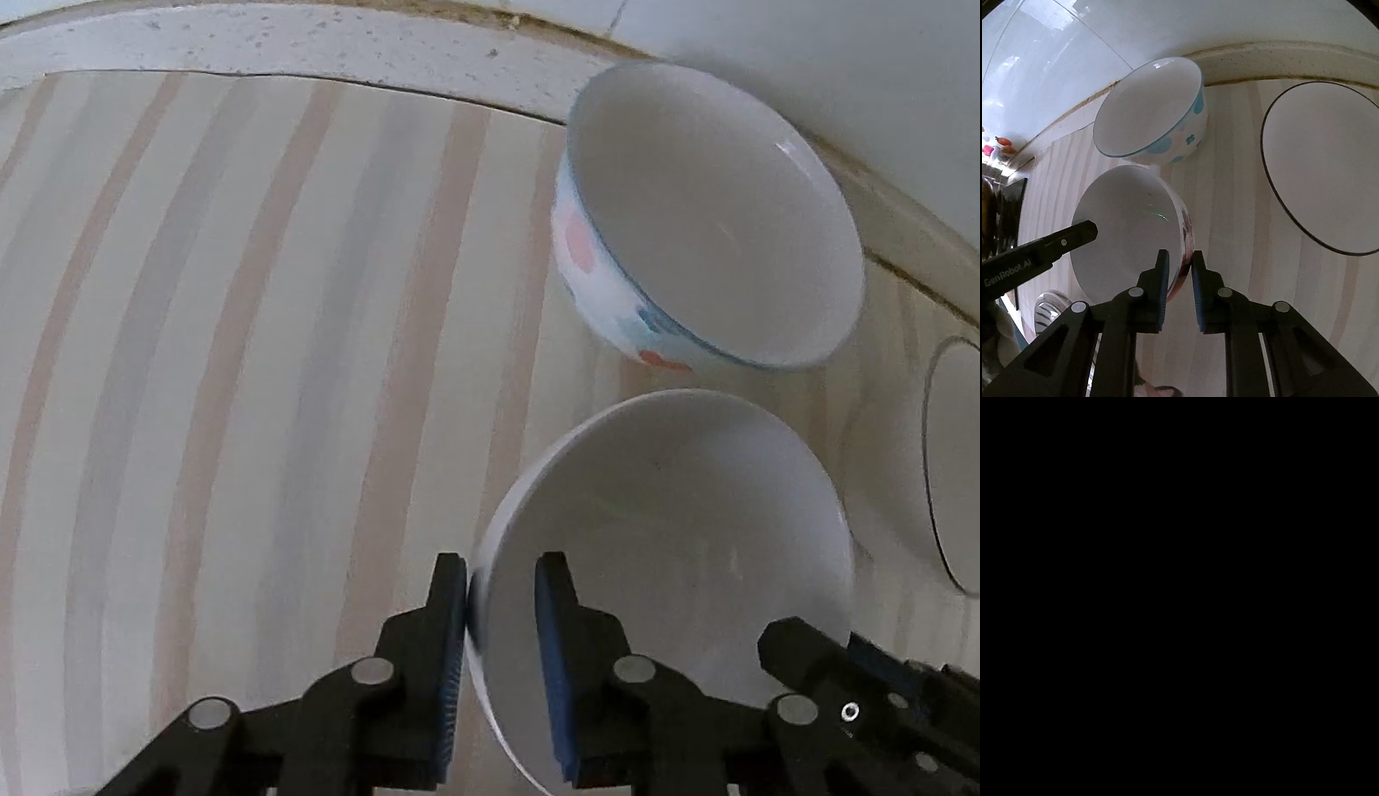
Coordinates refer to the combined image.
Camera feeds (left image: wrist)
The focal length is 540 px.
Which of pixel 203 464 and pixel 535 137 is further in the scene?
pixel 535 137

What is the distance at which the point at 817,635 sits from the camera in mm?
124

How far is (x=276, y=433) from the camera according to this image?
0.17 metres

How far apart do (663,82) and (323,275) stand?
0.494 feet

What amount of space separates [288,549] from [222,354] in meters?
0.07

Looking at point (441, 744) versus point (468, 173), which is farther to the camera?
point (468, 173)

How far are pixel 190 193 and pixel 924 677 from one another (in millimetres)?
279

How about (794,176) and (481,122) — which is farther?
(481,122)

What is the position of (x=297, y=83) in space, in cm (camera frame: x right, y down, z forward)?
(-8.5, -14.2, 19.6)

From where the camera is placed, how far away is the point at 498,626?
0.12 metres

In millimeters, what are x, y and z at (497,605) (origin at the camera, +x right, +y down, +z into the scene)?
(2, 51, 125)

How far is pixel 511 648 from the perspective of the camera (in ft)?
0.41

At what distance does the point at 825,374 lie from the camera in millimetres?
228

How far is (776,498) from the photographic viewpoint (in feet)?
0.48

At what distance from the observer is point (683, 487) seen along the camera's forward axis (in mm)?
143

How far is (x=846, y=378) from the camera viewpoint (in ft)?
0.76

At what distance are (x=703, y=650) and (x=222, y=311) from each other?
194 millimetres

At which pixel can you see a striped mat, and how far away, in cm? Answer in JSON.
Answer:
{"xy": [162, 375], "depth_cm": 16.1}
